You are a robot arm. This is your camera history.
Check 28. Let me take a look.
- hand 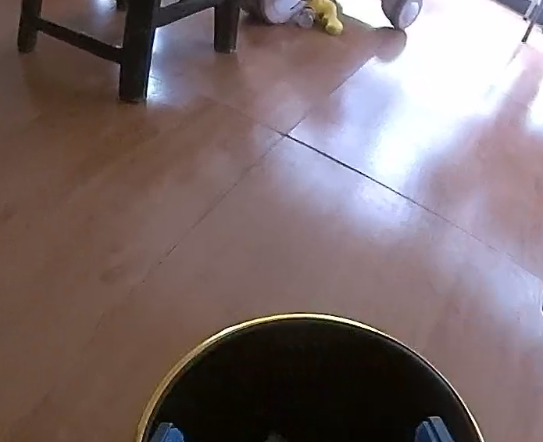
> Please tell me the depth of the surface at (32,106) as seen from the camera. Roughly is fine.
Around 879 millimeters.
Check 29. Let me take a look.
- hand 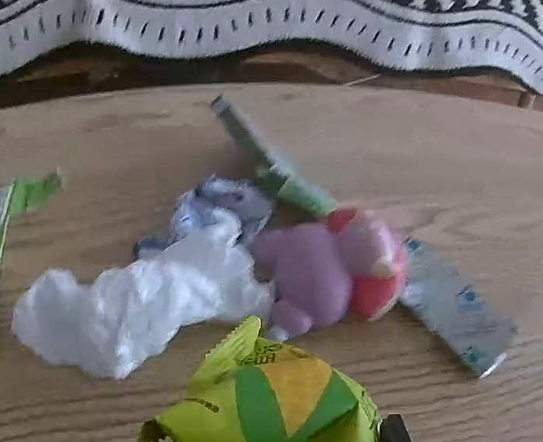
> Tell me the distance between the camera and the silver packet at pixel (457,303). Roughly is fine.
Around 258 millimeters.
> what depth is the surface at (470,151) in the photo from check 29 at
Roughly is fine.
Around 399 millimeters.
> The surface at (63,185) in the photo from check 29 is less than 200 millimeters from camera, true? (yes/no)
No.
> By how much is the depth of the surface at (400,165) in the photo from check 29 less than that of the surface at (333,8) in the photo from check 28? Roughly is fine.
1039 millimeters.
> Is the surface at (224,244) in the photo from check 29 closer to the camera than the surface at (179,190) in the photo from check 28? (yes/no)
Yes.
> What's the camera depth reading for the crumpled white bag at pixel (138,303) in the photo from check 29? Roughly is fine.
Around 200 millimeters.
